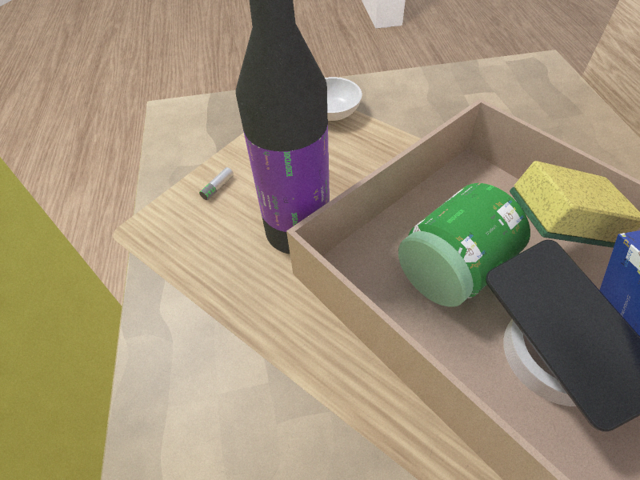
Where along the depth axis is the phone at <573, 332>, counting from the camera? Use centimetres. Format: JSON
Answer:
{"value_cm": 34.8}
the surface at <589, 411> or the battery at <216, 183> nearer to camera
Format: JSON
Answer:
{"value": "surface at <589, 411>"}
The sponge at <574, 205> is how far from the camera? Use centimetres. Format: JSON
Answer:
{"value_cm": 36.0}
